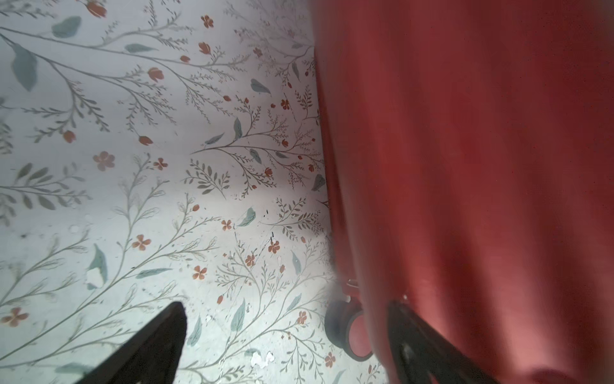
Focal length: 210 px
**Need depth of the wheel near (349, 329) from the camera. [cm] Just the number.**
28.7

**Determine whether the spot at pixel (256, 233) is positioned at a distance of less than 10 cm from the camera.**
No

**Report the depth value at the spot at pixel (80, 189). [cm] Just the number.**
18.6

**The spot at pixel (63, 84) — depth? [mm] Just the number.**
191

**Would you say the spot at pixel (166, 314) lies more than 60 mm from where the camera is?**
Yes

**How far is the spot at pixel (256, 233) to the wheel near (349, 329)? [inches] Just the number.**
6.9

